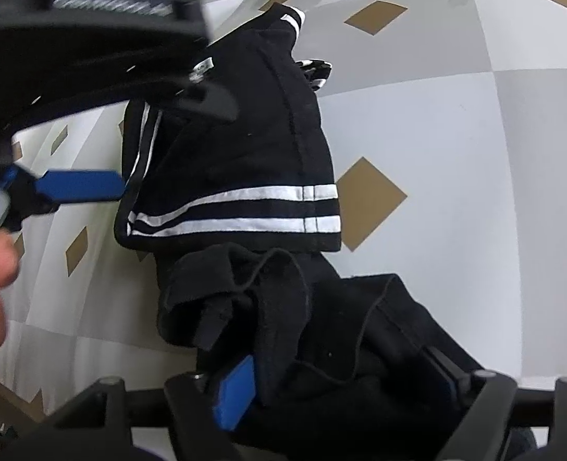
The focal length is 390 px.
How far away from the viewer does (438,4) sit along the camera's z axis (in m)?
0.265

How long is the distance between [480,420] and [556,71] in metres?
0.231

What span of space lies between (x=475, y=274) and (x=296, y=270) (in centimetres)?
8.3

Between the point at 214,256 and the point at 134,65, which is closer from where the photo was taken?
the point at 134,65

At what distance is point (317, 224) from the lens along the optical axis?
18.9cm

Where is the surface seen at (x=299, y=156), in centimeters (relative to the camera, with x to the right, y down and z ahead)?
(0.8, -3.8, 19.9)

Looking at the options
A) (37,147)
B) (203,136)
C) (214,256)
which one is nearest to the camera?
(214,256)

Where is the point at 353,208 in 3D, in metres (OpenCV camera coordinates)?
(0.039, -0.012, 0.215)

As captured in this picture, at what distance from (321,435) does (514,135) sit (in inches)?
7.20

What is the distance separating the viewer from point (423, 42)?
251 millimetres

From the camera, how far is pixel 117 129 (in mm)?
483

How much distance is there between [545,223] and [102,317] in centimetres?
31.1

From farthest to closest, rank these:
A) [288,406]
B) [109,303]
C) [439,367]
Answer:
[109,303], [288,406], [439,367]

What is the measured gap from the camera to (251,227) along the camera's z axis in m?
0.189

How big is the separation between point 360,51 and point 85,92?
230mm

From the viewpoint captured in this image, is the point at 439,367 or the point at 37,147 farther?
the point at 37,147

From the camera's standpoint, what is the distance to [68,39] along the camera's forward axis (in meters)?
0.079

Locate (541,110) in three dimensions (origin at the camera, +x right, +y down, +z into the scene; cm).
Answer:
(14.6, -7.4, 18.2)

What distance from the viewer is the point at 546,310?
139 millimetres

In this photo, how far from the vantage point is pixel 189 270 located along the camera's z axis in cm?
14.9

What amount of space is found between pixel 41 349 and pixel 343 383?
37.5 cm

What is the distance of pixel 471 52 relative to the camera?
8.90 inches

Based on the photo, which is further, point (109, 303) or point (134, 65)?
point (109, 303)
